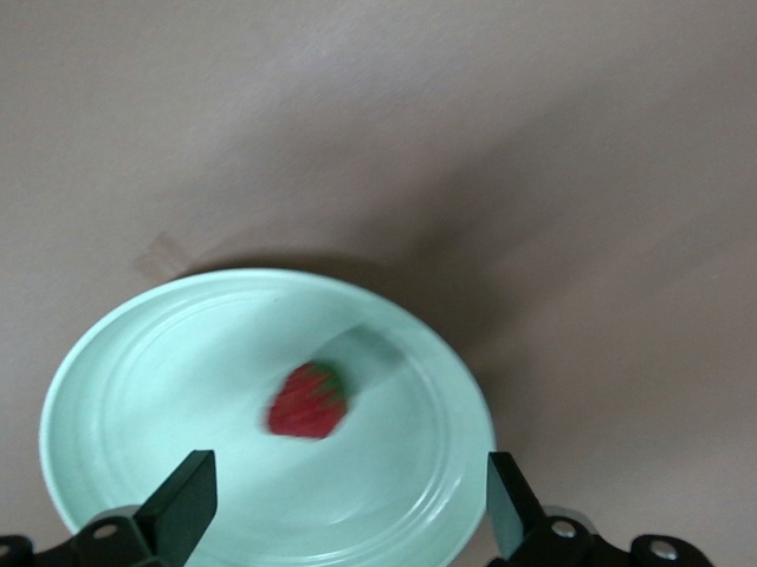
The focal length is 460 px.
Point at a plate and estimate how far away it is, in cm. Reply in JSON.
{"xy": [178, 354], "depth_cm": 20.2}
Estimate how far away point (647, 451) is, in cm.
23.6
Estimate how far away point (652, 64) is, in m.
0.173
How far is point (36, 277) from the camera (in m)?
0.195
